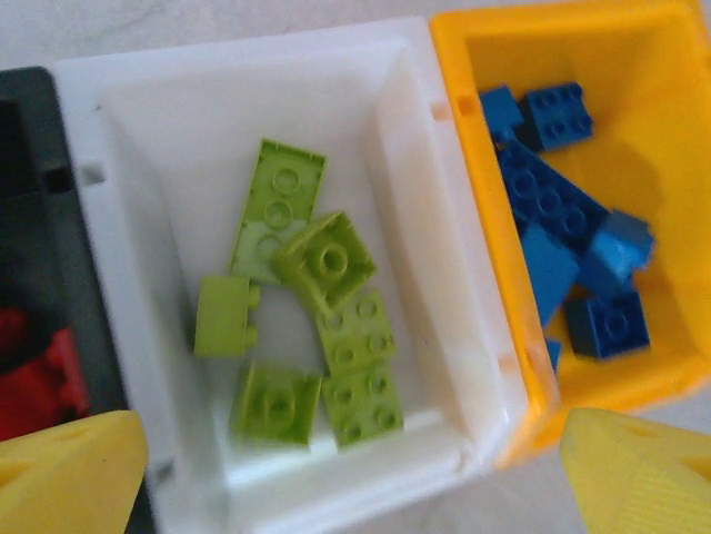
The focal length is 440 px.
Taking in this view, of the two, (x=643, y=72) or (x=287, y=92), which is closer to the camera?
(x=287, y=92)

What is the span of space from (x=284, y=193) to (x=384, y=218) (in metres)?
0.05

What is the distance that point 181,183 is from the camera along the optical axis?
0.20 meters

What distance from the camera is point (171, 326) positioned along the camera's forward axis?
15.2 cm

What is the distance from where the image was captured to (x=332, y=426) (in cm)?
18.9

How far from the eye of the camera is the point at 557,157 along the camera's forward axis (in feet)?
0.79

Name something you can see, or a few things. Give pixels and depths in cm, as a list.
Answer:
- orange-yellow bin [667, 67]: 17.9 cm
- black bin [33, 223]: 19.0 cm
- white bin [406, 167]: 17.2 cm

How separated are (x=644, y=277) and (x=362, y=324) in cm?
14.3

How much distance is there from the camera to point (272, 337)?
0.21m

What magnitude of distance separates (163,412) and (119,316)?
0.100 ft

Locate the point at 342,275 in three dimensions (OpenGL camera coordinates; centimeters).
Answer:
(-0.3, -0.3, -18.0)

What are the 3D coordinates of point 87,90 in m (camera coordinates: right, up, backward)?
(-0.077, 0.052, -0.127)

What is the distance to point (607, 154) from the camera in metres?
0.22

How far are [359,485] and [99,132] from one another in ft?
0.50

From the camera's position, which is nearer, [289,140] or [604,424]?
[604,424]

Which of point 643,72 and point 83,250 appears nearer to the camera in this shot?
point 83,250

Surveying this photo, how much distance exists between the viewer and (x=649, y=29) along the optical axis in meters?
0.18

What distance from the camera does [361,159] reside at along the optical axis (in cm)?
21.9
